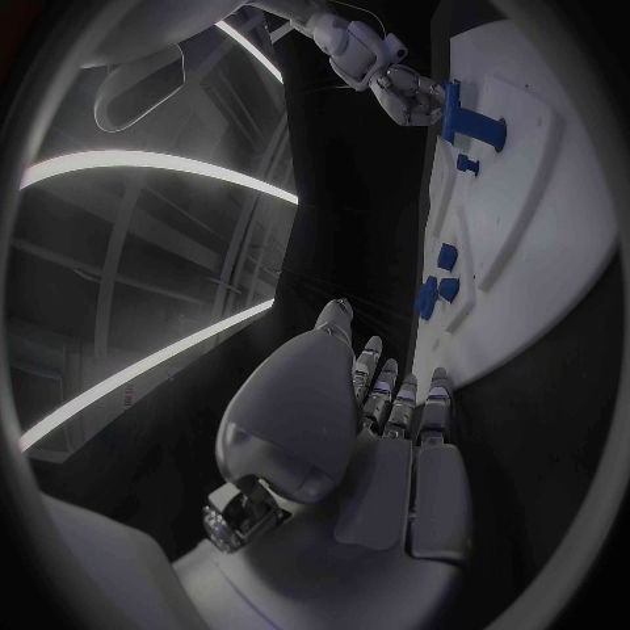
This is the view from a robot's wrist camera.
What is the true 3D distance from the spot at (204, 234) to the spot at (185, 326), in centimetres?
about 97.7cm
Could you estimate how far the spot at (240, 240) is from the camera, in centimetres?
about 222.5cm
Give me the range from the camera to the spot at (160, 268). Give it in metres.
about 1.524m
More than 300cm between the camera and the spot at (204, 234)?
no
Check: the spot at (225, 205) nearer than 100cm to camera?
no
